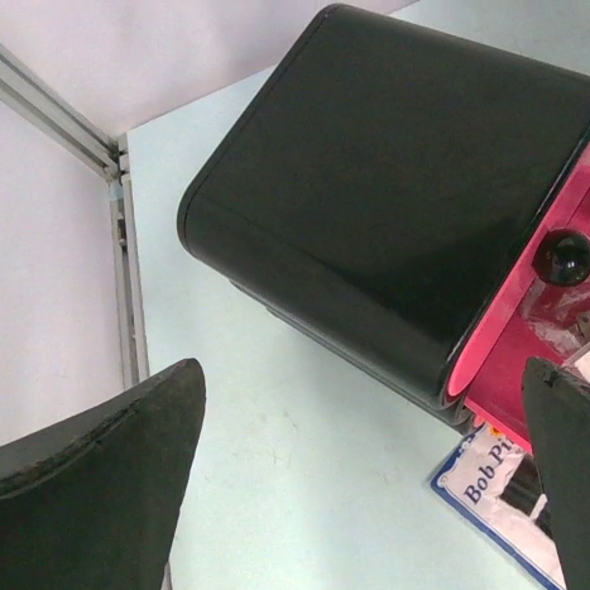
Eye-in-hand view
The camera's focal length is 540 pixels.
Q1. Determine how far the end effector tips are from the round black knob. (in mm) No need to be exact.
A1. Roughly 163 millimeters.

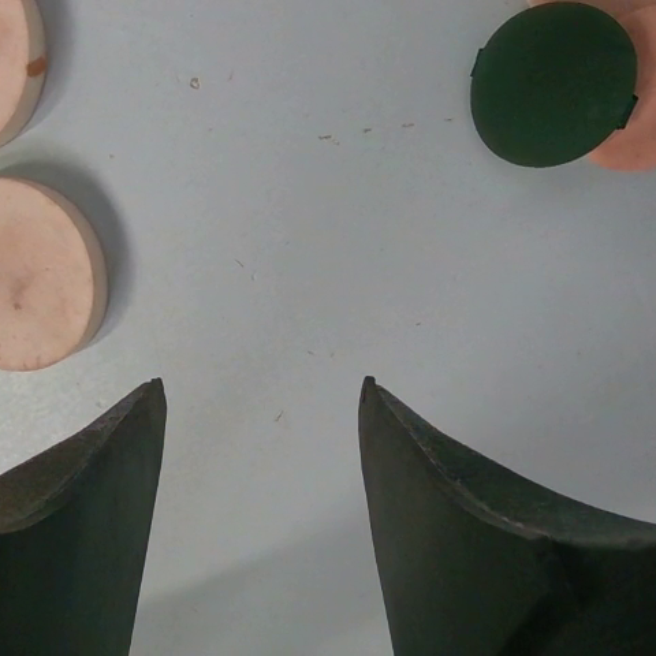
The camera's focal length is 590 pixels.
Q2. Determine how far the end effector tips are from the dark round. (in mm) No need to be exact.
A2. Roughly 143 millimeters.

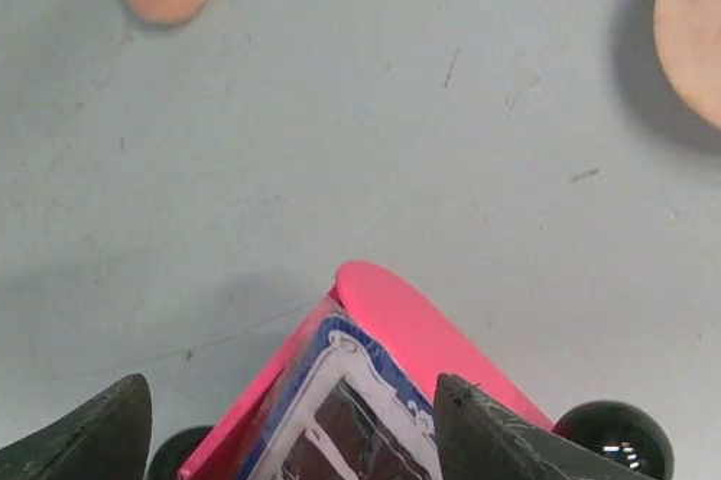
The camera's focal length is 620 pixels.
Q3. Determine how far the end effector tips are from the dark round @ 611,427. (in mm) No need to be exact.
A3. Roughly 83 millimeters.

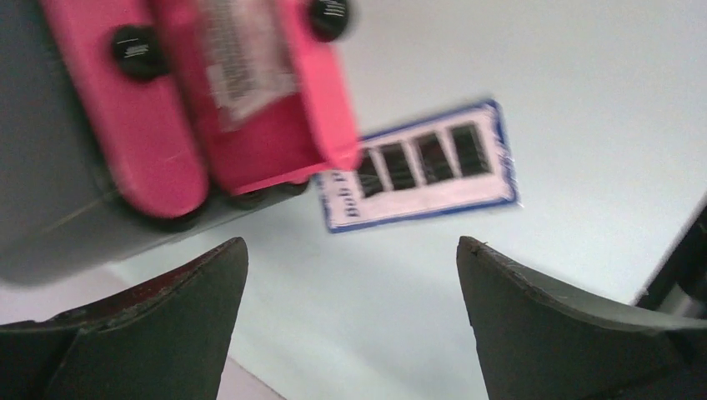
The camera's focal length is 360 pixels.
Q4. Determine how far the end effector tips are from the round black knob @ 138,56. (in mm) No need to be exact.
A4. Roughly 152 millimeters.

